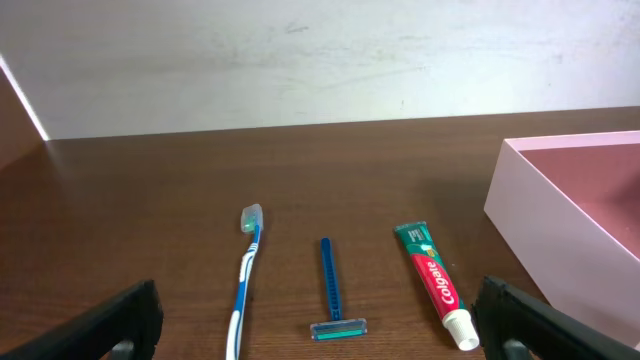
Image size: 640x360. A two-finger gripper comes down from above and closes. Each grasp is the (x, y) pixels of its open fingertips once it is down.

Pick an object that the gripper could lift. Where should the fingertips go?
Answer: [[337, 318], [340, 355]]

